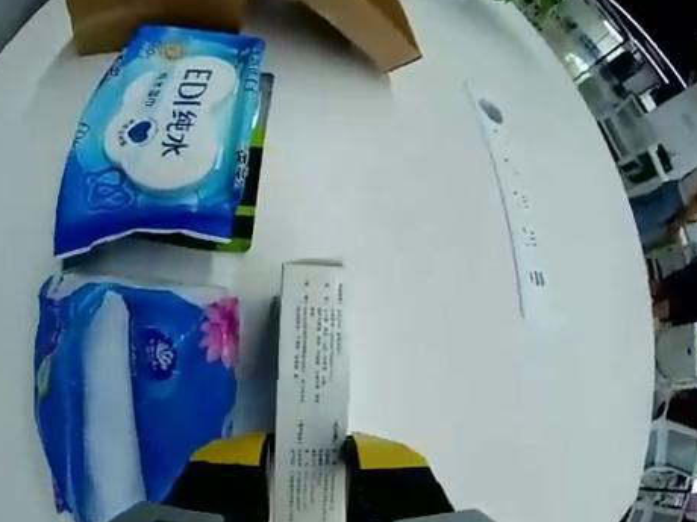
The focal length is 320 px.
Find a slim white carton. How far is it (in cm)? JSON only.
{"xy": [309, 388], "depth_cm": 12.2}
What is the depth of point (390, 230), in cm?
21.8
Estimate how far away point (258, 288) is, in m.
0.183
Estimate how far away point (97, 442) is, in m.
0.089
